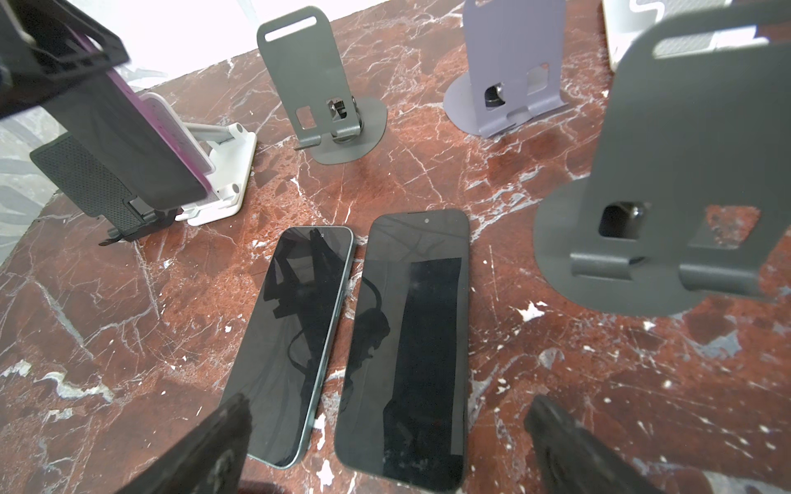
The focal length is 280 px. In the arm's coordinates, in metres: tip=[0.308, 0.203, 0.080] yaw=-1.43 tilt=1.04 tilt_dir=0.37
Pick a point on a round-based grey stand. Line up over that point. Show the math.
Round-based grey stand: at (655, 294)
Going straight down, the gripper lands at: (425, 413)
Error right in the image ≈ 0.121 m
Error up in the image ≈ 0.048 m
Image right, in the arm's axes = (cos(yaw), sin(yaw)) = (cos(-1.43), sin(-1.43)) = (0.140, -0.990)
Image up, in the arm's axes = (-sin(yaw), cos(yaw)) = (0.990, 0.140)
Move = error right * image right + error up * image up = 0.121 * (0.140, -0.990) + 0.048 * (0.990, 0.140) = (0.064, -0.113) m
New position = tip + move = (0.308, 0.203) + (0.064, -0.113) = (0.372, 0.090) m
Distance to move = sqrt(0.064^2 + (-0.113)^2) = 0.130 m
Lined up before moving (within 0.02 m)? 0.130 >= 0.02, so no
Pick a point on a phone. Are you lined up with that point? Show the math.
Phone: at (402, 414)
Going straight down, the gripper lands at: (425, 413)
Error right in the image ≈ -0.013 m
Error up in the image ≈ 0.000 m
Image right, in the arm's axes = (cos(yaw), sin(yaw)) = (cos(-1.43), sin(-1.43)) = (0.140, -0.990)
Image up, in the arm's axes = (-sin(yaw), cos(yaw)) = (0.990, 0.140)
Move = error right * image right + error up * image up = -0.013 * (0.140, -0.990) + 0.000 * (0.990, 0.140) = (-0.002, 0.013) m
New position = tip + move = (0.308, 0.203) + (-0.002, 0.013) = (0.306, 0.216) m
Distance to move = sqrt((-0.002)^2 + 0.013^2) = 0.013 m
Lined up (within 0.02 m)? 0.013 < 0.02, so yes
